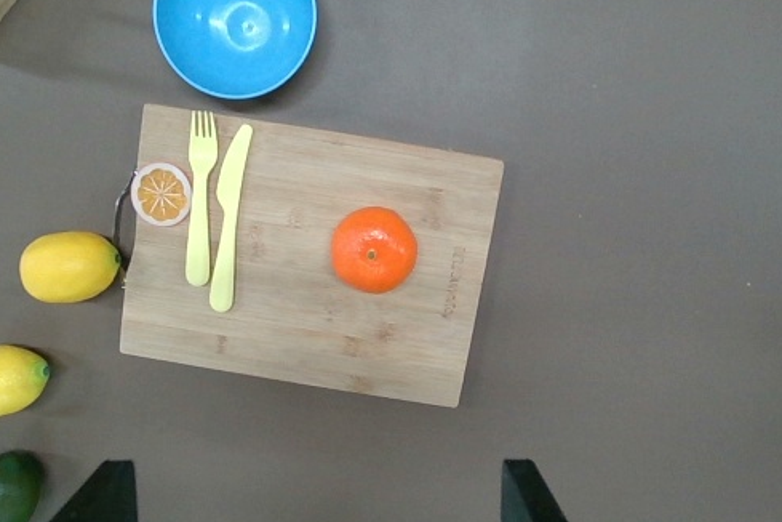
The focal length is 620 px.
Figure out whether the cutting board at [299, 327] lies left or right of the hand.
left
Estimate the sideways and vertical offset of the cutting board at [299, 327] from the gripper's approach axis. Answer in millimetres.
47 millimetres to the left; 57 millimetres down
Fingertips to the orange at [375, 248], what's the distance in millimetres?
about 351 millimetres
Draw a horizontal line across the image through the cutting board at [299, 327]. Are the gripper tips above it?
no
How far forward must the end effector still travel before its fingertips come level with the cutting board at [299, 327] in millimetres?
about 415 millimetres
